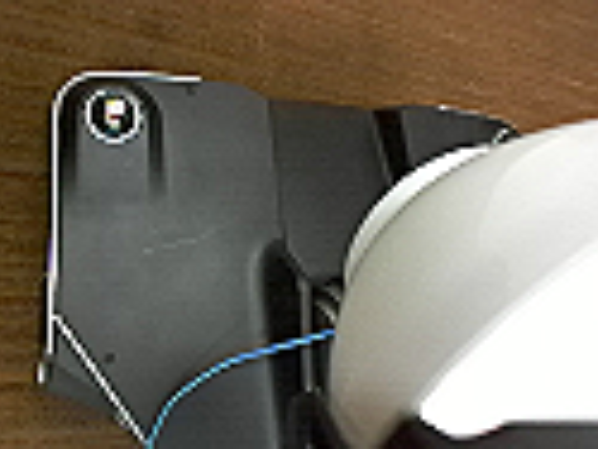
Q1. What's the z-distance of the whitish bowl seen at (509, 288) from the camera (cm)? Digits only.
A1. 11.0

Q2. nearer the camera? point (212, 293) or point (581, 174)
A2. point (581, 174)

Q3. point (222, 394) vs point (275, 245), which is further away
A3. point (275, 245)

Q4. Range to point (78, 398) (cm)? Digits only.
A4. 38.9

